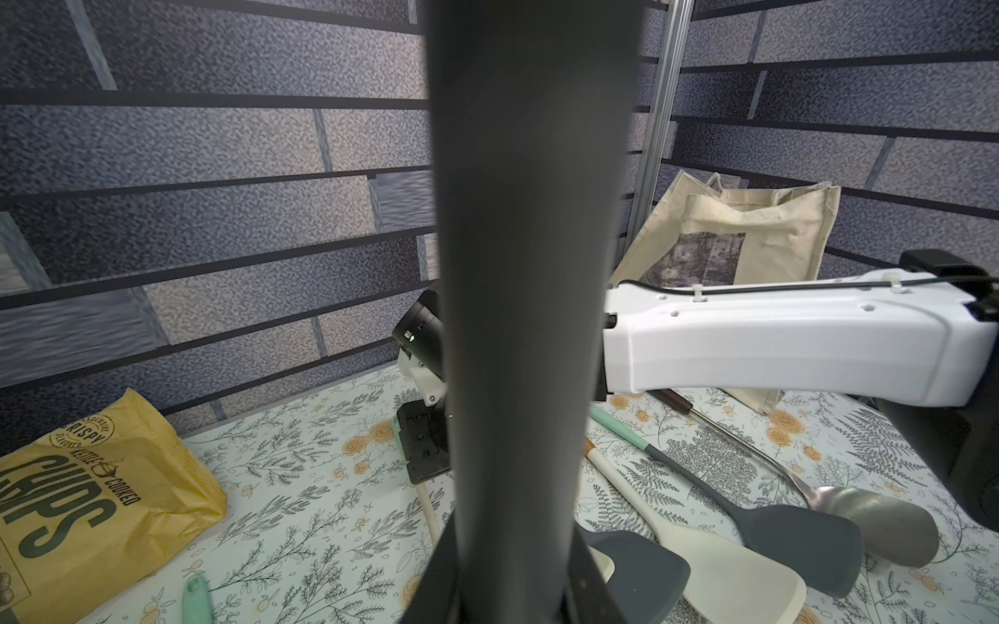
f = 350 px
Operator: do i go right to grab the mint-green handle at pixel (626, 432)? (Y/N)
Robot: Y
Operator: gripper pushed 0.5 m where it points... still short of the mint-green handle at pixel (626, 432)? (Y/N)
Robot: N
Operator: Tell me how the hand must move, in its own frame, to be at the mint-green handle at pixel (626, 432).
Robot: right 0.168 m, down 0.273 m, forward 0.300 m
